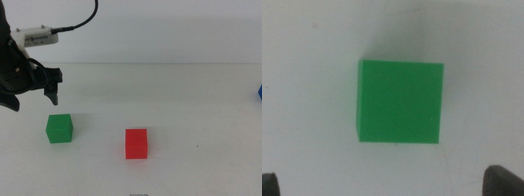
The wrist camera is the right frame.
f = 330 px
the green cube @ (400, 101) left-right relation to gripper - Right
the green cube @ (400, 101) depth along approach from the fingertips - 89 mm
